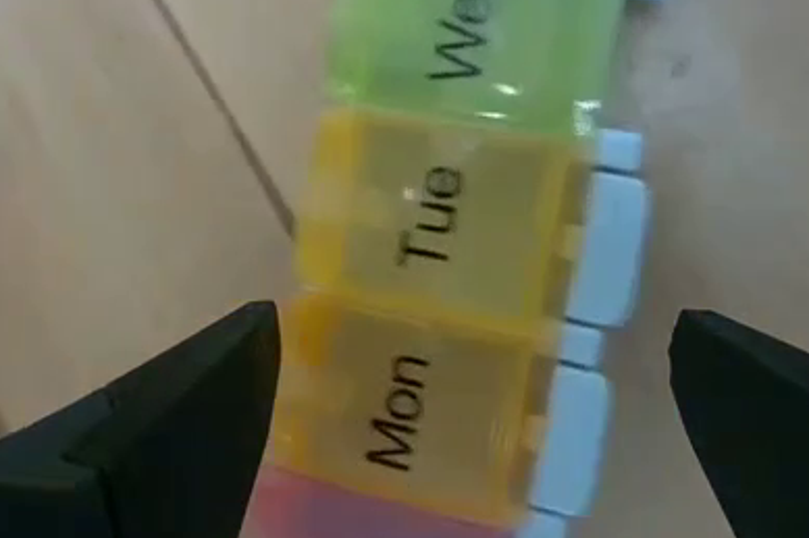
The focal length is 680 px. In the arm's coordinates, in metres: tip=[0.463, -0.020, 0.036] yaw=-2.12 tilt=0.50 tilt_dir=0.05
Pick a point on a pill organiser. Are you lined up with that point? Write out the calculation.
Pill organiser: pixel (458, 250)
Going straight down, the gripper lands at: (475, 331)
Error right in the picture ~ -0.001 m
Error up in the picture ~ 0.013 m
Picture right, in the arm's axes = (cos(yaw), sin(yaw)) = (cos(-2.12), sin(-2.12)) = (-0.522, -0.853)
Picture up, in the arm's axes = (-sin(yaw), cos(yaw)) = (0.853, -0.522)
Move = error right * picture right + error up * picture up = -0.001 * (-0.522, -0.853) + 0.013 * (0.853, -0.522) = (0.012, -0.006) m
Target = tip + move = (0.463, -0.020) + (0.012, -0.006) = (0.475, -0.026) m
Length of the move = sqrt(0.012**2 + (-0.006)**2) = 0.013 m
Lined up (within 0.02 m)? 0.013 < 0.02, so yes
